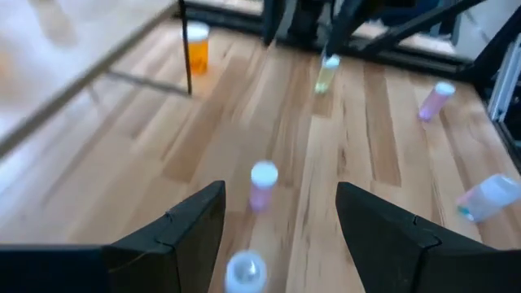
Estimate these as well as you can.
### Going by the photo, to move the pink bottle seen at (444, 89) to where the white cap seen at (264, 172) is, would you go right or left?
left

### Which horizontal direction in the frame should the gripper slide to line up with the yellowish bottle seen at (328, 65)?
right

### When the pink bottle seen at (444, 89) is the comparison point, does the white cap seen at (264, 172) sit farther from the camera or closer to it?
closer

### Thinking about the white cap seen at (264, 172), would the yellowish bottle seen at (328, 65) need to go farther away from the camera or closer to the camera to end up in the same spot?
closer

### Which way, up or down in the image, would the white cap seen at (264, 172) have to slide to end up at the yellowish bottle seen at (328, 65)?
up

